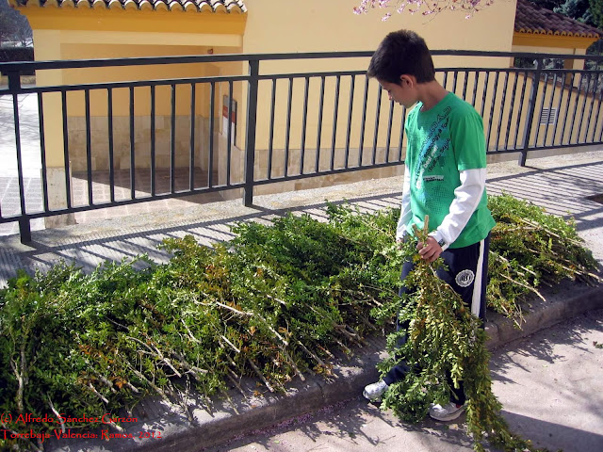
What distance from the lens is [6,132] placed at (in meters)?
20.8

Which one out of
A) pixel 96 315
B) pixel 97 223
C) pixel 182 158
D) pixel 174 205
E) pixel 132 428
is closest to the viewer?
pixel 132 428

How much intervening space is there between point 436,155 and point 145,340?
1659 millimetres

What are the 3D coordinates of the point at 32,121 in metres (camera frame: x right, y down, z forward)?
(-9.60, -3.72, 23.05)

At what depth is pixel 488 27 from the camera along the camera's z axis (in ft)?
56.5

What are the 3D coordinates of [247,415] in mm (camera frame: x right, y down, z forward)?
(-250, 876, 2980)

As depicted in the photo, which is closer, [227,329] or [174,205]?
[227,329]

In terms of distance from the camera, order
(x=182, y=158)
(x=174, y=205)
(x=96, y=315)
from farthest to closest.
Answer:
(x=182, y=158)
(x=174, y=205)
(x=96, y=315)

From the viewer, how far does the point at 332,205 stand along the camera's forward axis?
4965 millimetres

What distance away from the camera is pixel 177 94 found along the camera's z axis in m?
17.8

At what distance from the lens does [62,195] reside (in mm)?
13586

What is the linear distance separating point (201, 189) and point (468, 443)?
10.4ft

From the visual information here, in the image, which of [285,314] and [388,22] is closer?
[285,314]

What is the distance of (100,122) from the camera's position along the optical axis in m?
17.1

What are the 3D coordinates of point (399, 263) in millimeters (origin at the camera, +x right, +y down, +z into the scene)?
(542, 205, 3555)

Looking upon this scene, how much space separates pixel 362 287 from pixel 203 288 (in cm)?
94

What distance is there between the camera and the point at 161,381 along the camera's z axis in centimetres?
296

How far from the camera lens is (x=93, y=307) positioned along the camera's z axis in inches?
130

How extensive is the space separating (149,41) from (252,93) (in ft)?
31.0

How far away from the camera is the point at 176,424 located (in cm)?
285

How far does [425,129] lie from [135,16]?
1194 cm

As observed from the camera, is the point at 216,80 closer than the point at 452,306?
No

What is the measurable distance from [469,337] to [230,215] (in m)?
2.96
